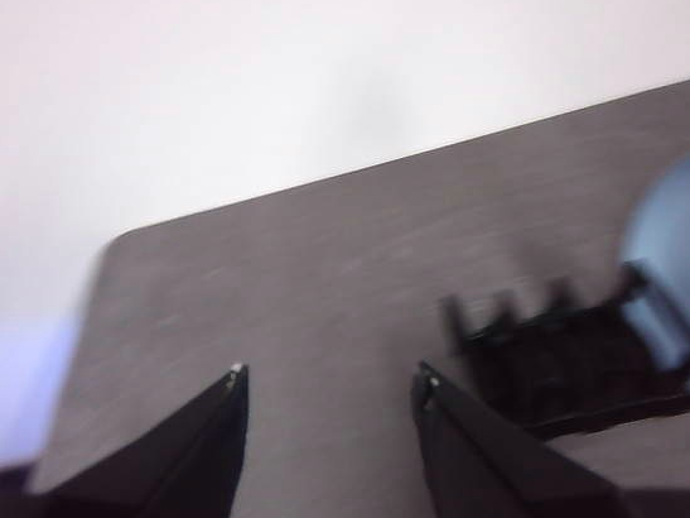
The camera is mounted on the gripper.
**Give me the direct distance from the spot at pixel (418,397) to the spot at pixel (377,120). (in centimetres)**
73.5 cm

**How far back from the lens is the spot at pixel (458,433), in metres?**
0.098 m

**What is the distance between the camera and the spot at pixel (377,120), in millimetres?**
823 mm

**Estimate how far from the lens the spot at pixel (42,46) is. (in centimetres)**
69.6 cm

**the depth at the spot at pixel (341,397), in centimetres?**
58.0 cm

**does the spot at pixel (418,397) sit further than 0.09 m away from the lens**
yes

